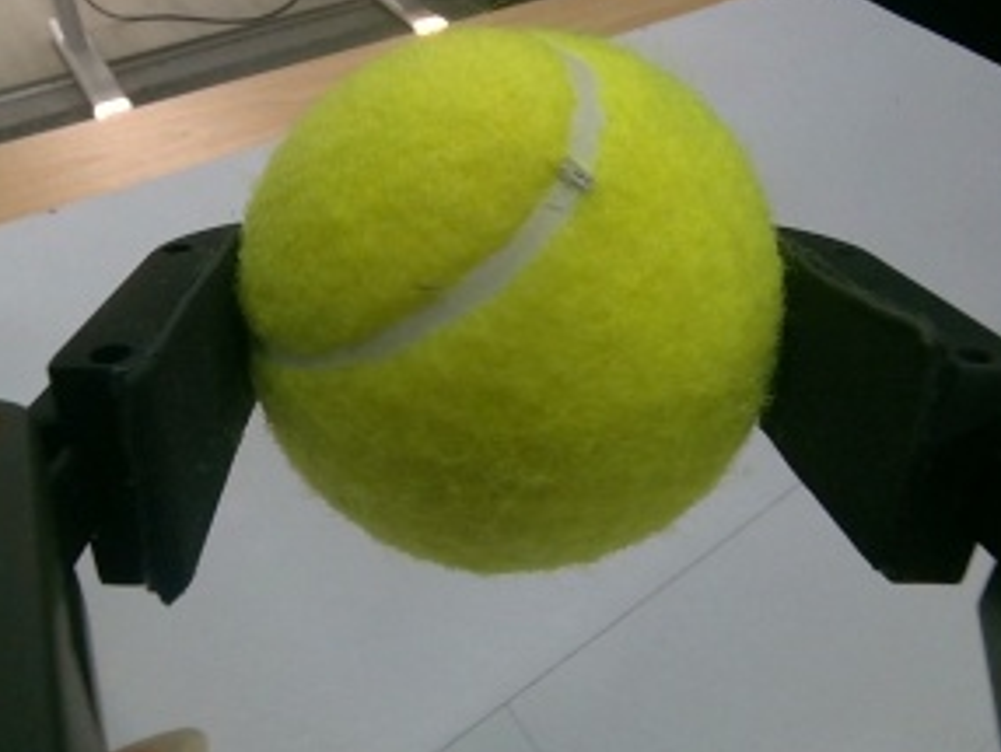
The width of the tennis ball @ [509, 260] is 7 cm.
